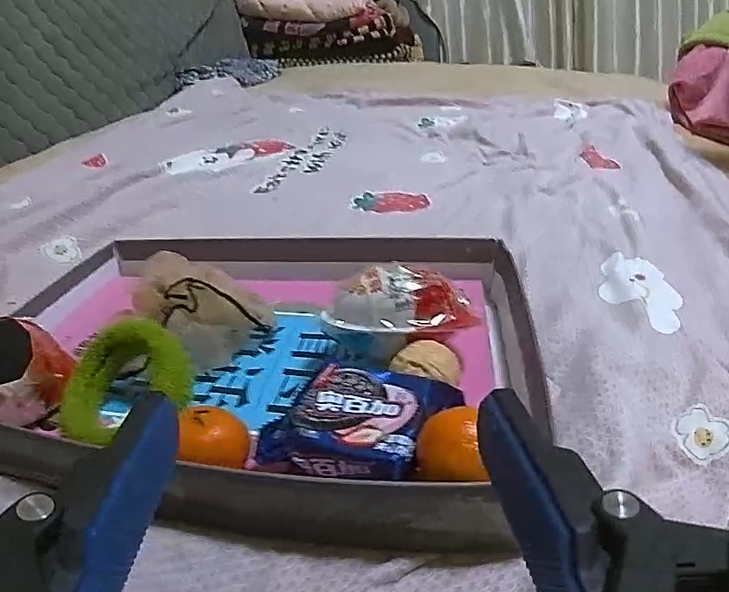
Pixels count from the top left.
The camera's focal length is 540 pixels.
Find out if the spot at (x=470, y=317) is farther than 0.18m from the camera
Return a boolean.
True
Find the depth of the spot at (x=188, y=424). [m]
Roughly 0.198m.
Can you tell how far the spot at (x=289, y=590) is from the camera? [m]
The camera is 0.169m from the spot at (x=289, y=590).
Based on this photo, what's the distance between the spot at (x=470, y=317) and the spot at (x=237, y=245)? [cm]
About 19.8cm apart.
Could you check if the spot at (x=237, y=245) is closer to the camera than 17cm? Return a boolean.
False
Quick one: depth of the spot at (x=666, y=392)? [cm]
Approximately 25.1cm.
